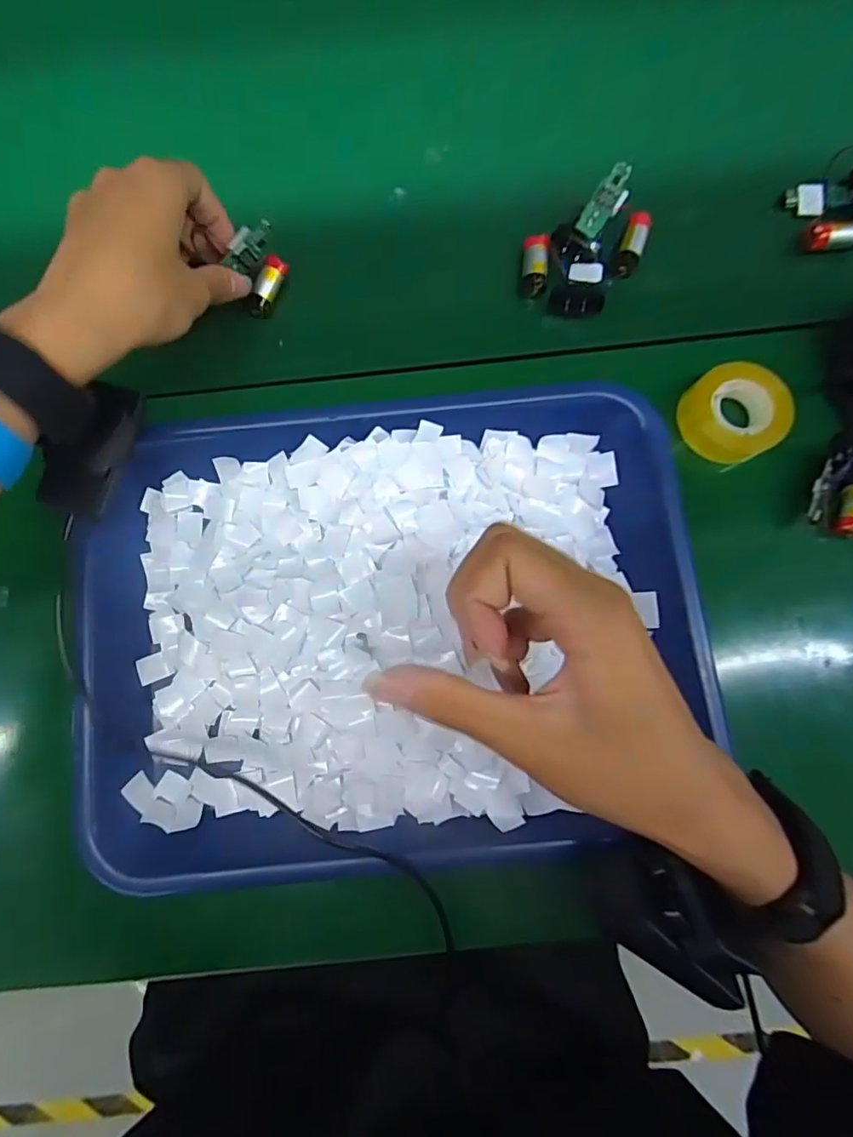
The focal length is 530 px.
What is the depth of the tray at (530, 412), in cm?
30.3
